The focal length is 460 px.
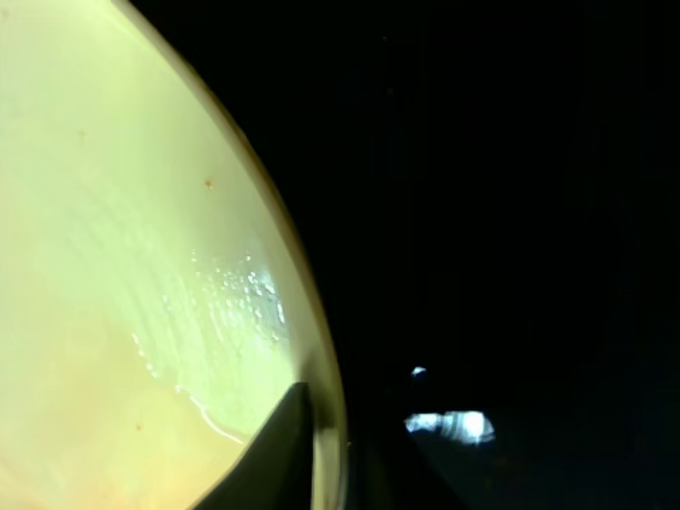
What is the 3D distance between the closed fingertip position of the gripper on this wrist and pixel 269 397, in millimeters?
14

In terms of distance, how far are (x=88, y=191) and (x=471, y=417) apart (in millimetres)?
91

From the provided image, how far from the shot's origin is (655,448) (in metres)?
0.087

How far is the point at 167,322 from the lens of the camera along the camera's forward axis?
10.1cm

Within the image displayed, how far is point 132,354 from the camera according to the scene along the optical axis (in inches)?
4.22

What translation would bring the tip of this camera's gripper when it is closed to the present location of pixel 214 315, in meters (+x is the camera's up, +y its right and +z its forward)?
(0.022, -0.025, 0.001)

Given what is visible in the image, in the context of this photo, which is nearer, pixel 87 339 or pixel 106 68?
pixel 106 68

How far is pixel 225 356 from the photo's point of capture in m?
0.098

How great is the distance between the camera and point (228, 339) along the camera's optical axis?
97 millimetres

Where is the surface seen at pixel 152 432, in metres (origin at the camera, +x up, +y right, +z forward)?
(-0.043, -0.046, 0.111)

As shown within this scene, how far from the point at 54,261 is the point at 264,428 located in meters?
0.064

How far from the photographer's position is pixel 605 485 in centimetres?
9.2

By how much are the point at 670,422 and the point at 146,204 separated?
10.8cm

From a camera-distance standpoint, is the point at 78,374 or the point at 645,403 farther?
the point at 78,374

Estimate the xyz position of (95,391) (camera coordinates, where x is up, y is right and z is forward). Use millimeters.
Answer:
(-34, -61, 113)

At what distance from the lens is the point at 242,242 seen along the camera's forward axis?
3.45 inches

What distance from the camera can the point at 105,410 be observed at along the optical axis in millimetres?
114

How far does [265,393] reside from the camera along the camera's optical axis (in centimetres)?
9.8

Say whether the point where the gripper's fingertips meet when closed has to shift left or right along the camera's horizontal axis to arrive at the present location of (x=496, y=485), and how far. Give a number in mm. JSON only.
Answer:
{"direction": "right", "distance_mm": 35}

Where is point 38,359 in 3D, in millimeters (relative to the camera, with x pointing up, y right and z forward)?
(-26, -76, 114)

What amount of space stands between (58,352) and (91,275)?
0.026 metres

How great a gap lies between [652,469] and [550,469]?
0.72 inches

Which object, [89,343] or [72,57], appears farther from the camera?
[89,343]

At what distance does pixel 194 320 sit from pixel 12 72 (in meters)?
0.061
